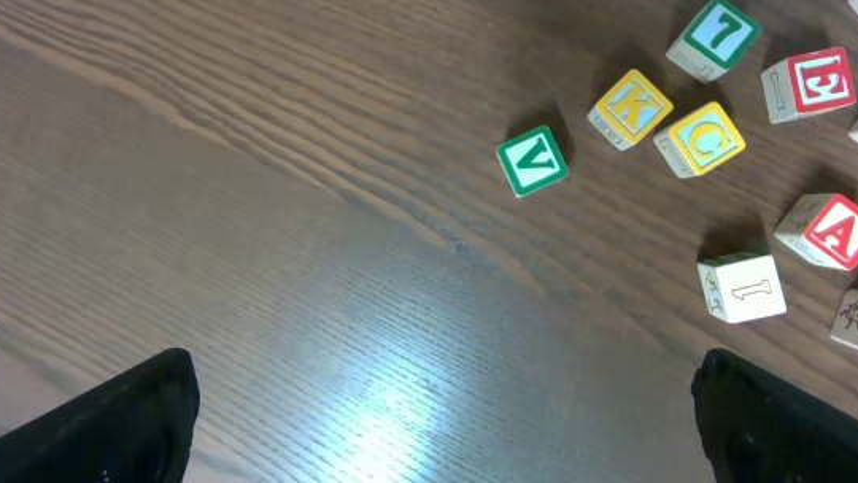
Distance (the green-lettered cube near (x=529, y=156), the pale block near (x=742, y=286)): 0.128 m
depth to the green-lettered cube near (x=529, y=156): 0.280 m
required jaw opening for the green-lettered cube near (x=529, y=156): 0.031 m
